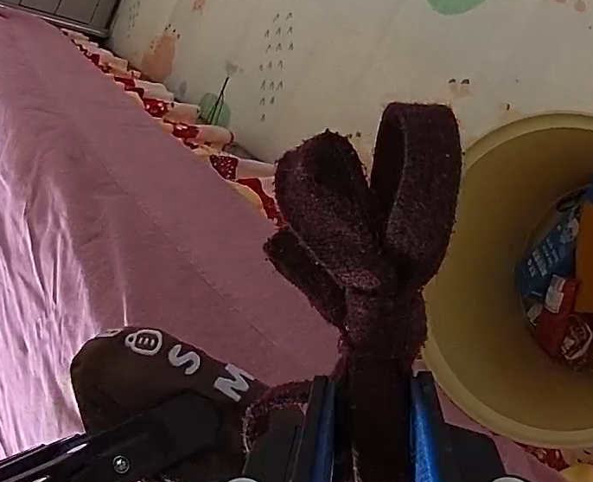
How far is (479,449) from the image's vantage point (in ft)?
0.305

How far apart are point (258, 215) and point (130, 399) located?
450mm

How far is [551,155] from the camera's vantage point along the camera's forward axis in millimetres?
484

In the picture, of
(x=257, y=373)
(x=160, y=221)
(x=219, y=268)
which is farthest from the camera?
(x=160, y=221)

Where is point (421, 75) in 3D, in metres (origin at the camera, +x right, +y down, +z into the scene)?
(0.192, -0.263, 0.795)

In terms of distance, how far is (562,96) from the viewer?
2.101 ft

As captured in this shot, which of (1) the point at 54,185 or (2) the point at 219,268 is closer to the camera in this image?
(2) the point at 219,268

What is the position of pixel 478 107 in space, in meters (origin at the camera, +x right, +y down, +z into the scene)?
(0.262, -0.197, 0.727)

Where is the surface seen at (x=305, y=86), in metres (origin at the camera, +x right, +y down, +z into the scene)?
(0.013, -0.289, 0.964)

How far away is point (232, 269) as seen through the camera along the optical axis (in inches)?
18.97

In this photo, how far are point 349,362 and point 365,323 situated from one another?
0.40 inches

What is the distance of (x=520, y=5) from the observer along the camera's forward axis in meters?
0.681

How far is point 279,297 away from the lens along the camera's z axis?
0.463m

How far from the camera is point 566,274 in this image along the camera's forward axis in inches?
22.22

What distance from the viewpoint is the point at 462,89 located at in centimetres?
74.6

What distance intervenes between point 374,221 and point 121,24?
169.1 centimetres

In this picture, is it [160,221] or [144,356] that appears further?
[160,221]

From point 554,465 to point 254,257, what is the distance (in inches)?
13.26

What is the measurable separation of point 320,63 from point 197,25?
46.0cm

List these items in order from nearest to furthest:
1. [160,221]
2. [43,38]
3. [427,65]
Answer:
[160,221], [427,65], [43,38]

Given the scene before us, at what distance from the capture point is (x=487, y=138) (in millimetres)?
438

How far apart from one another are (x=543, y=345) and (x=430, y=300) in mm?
226
